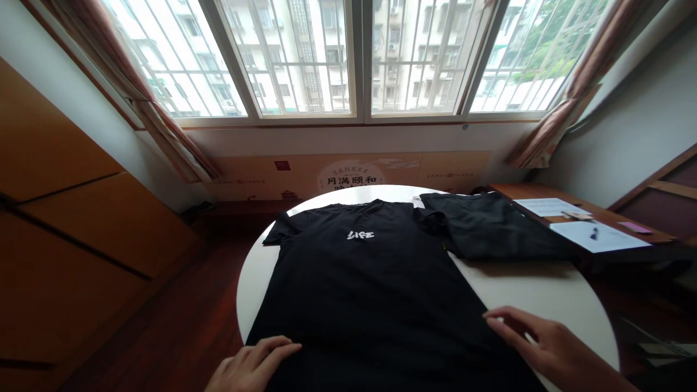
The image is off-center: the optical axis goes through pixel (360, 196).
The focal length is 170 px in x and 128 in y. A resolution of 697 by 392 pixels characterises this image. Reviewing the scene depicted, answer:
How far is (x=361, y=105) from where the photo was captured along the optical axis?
1.17m

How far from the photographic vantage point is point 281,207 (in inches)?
68.55

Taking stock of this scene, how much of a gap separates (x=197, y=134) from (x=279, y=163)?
57.2cm

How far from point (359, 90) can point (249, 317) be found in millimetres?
1455

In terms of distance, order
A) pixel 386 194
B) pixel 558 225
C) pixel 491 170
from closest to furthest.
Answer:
pixel 386 194 < pixel 558 225 < pixel 491 170

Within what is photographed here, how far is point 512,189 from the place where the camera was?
52.72 inches

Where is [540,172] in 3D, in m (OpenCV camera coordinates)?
(1.501, -0.265, 1.451)

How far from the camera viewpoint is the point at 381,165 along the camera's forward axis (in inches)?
57.39

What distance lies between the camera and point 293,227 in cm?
53.6

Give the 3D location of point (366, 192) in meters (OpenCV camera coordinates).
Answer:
(0.025, -0.026, 0.789)

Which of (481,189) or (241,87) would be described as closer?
(241,87)

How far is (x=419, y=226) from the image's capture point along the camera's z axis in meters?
0.52

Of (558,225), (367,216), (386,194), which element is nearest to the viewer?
(367,216)

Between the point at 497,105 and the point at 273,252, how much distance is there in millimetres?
2524

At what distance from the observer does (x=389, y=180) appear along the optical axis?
155.6 centimetres

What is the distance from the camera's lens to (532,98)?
5.020ft

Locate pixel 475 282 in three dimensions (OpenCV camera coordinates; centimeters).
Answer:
(23.4, 23.3, 35.5)

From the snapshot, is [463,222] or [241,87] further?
[241,87]

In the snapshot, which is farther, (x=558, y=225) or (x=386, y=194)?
(x=558, y=225)

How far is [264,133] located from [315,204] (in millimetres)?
1042

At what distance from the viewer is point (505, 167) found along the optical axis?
1.54 metres

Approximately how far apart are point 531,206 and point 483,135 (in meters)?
0.77

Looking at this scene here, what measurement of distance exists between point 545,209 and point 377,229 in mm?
1172
